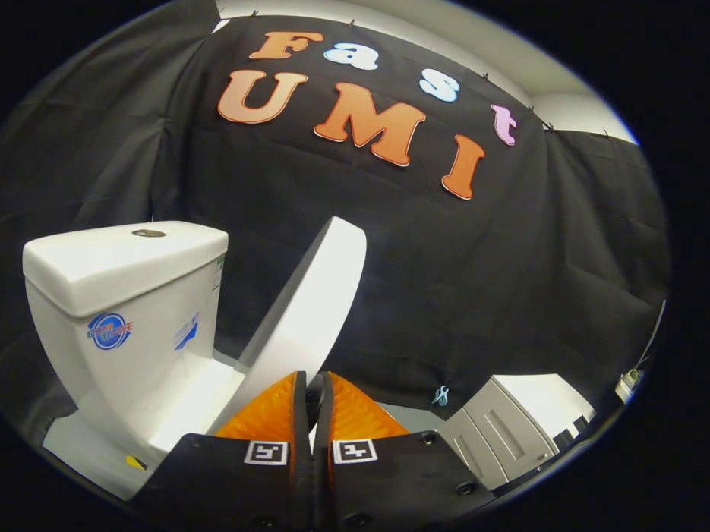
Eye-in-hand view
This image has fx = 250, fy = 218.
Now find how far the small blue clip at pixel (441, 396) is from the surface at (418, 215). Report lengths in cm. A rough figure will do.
~121 centimetres
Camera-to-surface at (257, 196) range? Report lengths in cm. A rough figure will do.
91 centimetres or so.
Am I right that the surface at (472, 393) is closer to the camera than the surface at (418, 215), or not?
no
